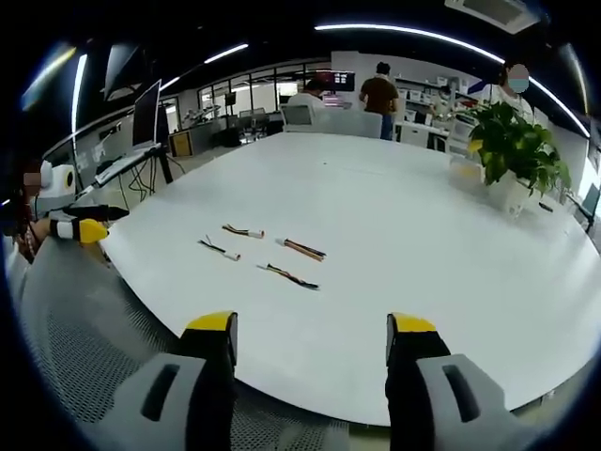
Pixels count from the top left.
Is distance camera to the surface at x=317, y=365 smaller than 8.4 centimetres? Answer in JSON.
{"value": false}
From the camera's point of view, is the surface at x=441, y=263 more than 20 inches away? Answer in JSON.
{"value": false}
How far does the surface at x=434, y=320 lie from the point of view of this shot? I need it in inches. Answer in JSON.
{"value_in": 7.2}
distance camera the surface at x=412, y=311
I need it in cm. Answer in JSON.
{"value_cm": 19.8}
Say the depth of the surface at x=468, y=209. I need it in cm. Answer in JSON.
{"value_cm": 37.9}
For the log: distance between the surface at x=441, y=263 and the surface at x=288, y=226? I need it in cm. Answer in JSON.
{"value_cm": 26.2}
